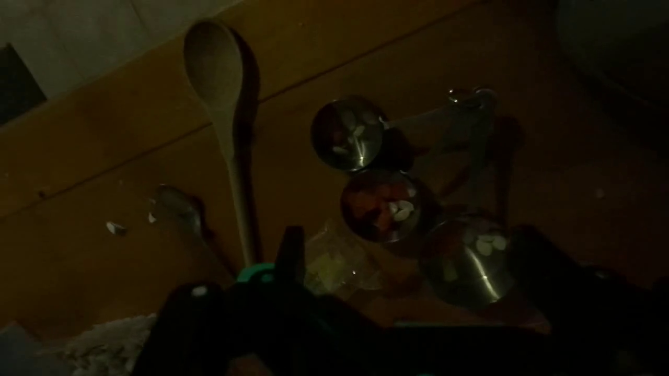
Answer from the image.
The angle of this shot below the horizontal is 66 degrees.
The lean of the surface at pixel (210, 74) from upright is 78 degrees.
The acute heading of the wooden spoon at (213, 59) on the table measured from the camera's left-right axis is 80 degrees.
